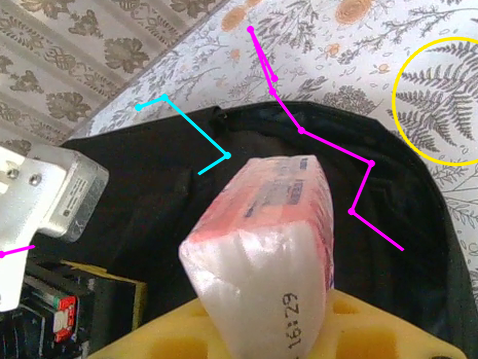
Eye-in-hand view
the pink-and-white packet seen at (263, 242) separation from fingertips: 3.4 cm.
